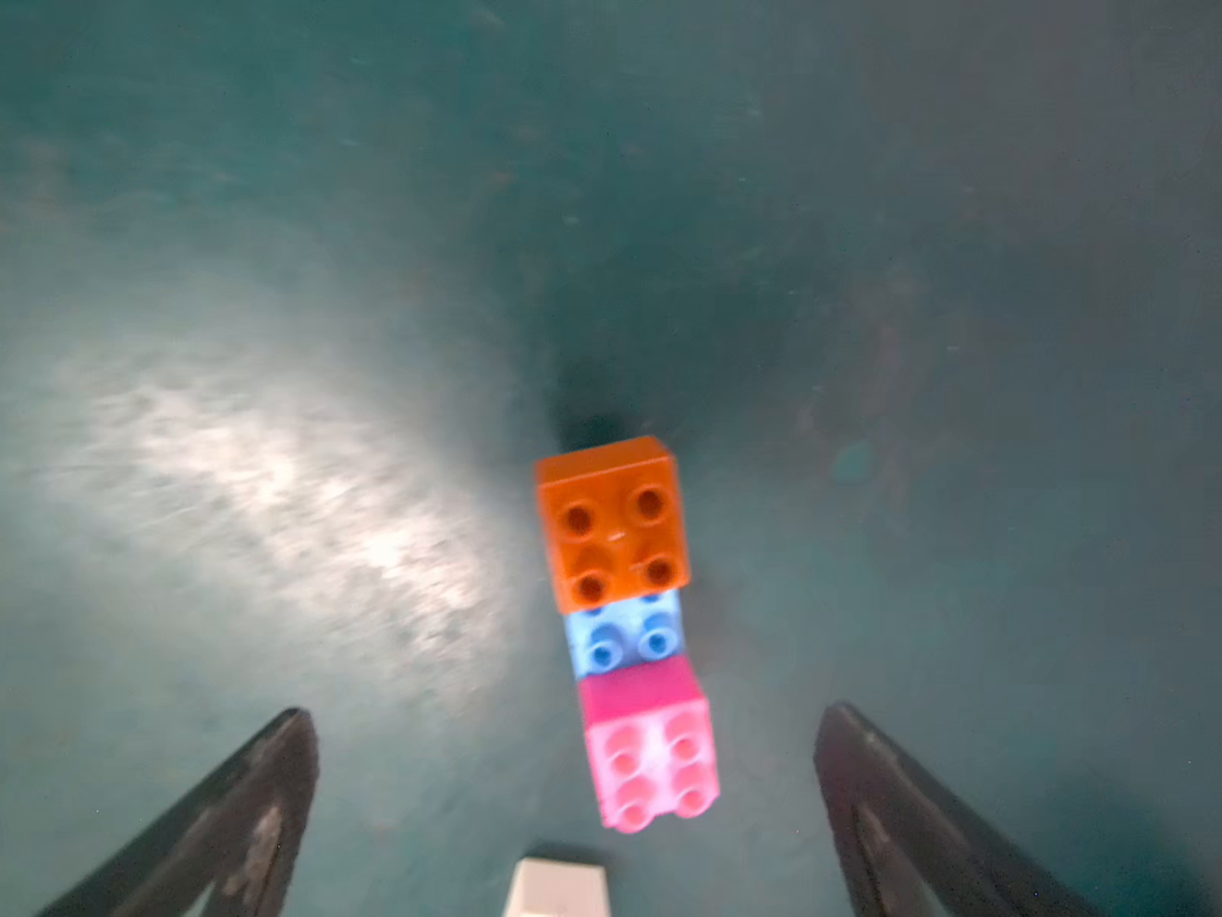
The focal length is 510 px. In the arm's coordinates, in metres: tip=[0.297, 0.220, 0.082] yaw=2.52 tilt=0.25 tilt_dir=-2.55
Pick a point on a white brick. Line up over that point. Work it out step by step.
White brick: at (557, 888)
Spot straight below the gripper: (532, 565)
Offset right in the picture ≈ 0.008 m
Offset up in the picture ≈ -0.118 m
Picture right, in the arm's axes = (cos(yaw), sin(yaw)) = (cos(2.52), sin(2.52)) = (-0.813, 0.582)
Picture up, in the arm's axes = (-sin(yaw), cos(yaw)) = (-0.582, -0.813)
Move = offset right × picture right + offset up × picture up = 0.008 × (-0.813, 0.582) + (-0.118) × (-0.582, -0.813) = (0.062, 0.101) m
Target = tip + move = (0.297, 0.220) + (0.062, 0.101) = (0.359, 0.321) m
Distance to move = √(0.062² + 0.101²) = 0.119 m
Already lined up (within 0.02 m)? 0.119 ≥ 0.02, so no
